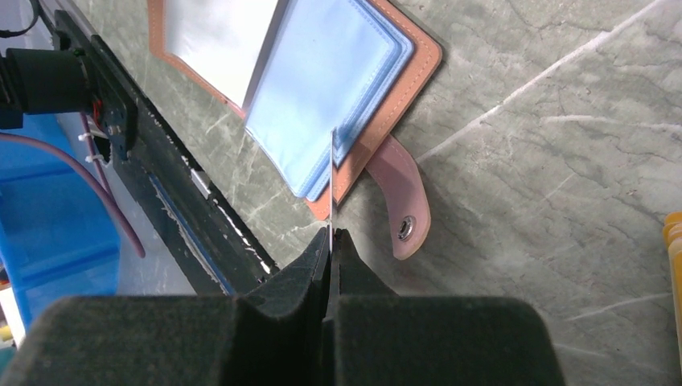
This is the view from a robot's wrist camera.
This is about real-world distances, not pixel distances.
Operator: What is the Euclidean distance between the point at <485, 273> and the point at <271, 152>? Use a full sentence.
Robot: The distance from the point at <485, 273> to the point at <271, 152> is 4.9 in.
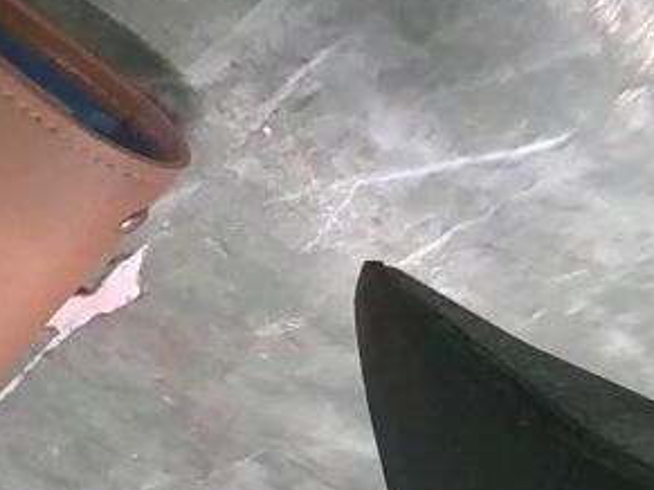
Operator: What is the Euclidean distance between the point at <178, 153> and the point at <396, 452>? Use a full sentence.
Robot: The distance from the point at <178, 153> to the point at <396, 452> is 2.6 in.
